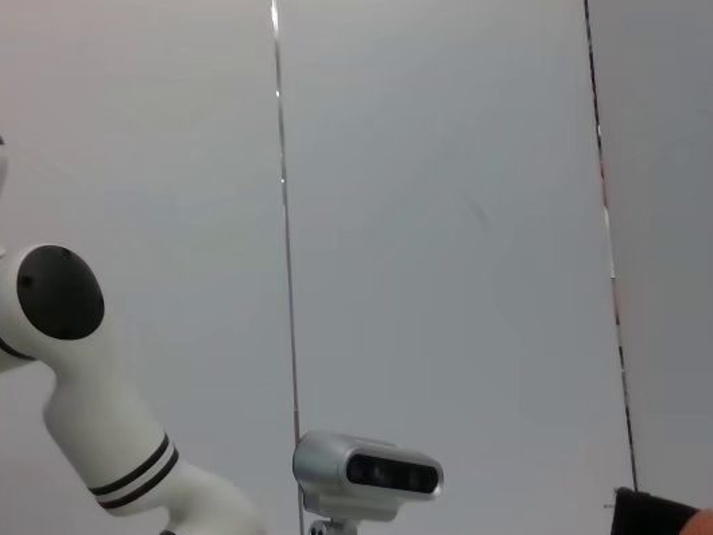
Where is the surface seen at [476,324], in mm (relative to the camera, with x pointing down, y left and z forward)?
(66, -140, 948)

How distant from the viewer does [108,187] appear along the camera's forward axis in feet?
2.854

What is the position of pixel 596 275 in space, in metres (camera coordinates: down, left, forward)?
(0.010, -0.289, 0.981)

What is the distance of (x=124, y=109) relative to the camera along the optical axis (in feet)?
2.881

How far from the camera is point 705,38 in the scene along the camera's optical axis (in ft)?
2.740

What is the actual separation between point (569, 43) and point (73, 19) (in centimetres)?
57.4

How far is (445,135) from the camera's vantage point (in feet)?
3.135

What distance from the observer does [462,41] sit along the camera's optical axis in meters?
0.969

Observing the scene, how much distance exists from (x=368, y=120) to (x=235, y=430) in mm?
377

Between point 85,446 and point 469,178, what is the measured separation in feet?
1.874

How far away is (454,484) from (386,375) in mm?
147

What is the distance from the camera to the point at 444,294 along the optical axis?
3.089 feet

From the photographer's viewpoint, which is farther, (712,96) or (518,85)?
(518,85)

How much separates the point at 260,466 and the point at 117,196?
32.7cm

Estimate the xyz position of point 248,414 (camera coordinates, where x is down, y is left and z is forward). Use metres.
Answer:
(0.158, 0.116, 0.885)

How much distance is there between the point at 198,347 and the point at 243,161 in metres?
0.209

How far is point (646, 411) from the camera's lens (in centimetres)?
94.8

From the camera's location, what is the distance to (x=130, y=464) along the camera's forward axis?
536 mm

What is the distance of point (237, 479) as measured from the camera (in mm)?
879
